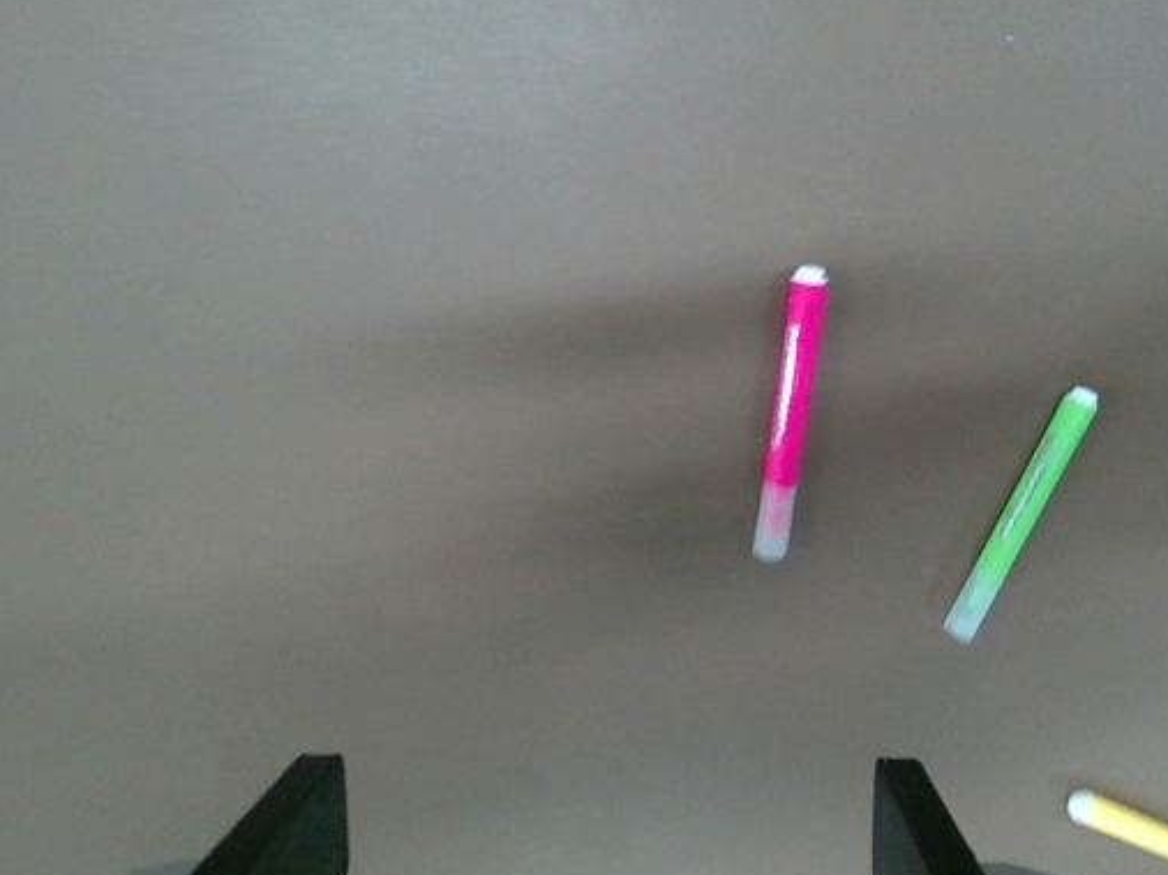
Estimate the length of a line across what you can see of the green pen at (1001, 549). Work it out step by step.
Actual span ≈ 13.6 cm
Edges: (954, 637), (1088, 389)
Span in pixels = √((1088 − 954)² + (637 − 389)²) = 282 px
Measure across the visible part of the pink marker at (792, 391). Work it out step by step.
Actual span ≈ 13.7 cm
Edges: (767, 559), (812, 267)
Span in pixels = √((812 − 767)² + (559 − 267)²) = 295 px
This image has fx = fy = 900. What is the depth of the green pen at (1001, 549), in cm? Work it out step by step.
Depth = focal length × actual span / span in pixels = 900 × 13.6 / 282 = 43.4 cm
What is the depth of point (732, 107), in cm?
36.1
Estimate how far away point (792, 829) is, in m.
0.477
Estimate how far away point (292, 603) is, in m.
0.406
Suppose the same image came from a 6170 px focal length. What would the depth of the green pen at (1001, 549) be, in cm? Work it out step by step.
Depth = focal length × actual span / span in pixels = 6170 × 13.6 / 282 = 297.6 cm
